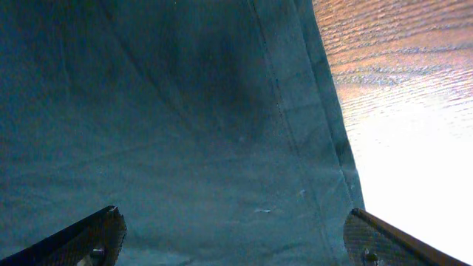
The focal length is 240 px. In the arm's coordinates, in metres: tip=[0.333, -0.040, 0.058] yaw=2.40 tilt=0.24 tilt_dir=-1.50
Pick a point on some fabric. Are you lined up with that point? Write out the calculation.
Fabric: pixel (171, 121)
Going straight down, the gripper lands at: (252, 159)
Error right in the image ≈ -0.055 m
Error up in the image ≈ 0.023 m
Image right, in the arm's axes = (cos(yaw), sin(yaw)) = (cos(2.40), sin(2.40)) = (-0.737, 0.675)
Image up, in the arm's axes = (-sin(yaw), cos(yaw)) = (-0.675, -0.737)
Move = error right × image right + error up × image up = -0.055 × (-0.737, 0.675) + 0.023 × (-0.675, -0.737) = (0.025, -0.054) m
Goal = tip + move = (0.333, -0.040) + (0.025, -0.054) = (0.358, -0.094) m
Distance to move = √(0.025² + (-0.054)²) = 0.060 m
Lined up (within 0.02 m)? 0.060 ≥ 0.02, so no
